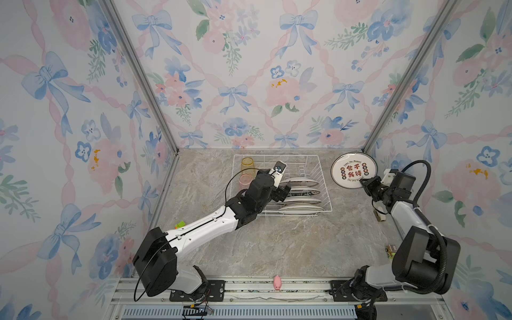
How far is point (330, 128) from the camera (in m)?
1.153
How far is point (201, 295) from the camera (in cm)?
68.2
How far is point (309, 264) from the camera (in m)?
0.821
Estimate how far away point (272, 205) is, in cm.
99.6
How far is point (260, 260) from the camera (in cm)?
83.1
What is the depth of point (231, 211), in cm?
55.1
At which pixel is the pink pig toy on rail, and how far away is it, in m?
(277, 282), 0.767 m
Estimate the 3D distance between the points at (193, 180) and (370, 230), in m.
0.911
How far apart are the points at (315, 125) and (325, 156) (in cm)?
20.0
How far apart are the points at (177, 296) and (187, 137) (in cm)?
82.2
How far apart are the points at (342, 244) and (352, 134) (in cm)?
64.7
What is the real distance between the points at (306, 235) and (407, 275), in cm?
47.1
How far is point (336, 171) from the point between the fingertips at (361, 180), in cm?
11.7
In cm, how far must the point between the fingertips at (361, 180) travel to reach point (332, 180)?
12.0
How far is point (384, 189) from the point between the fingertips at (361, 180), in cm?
14.8
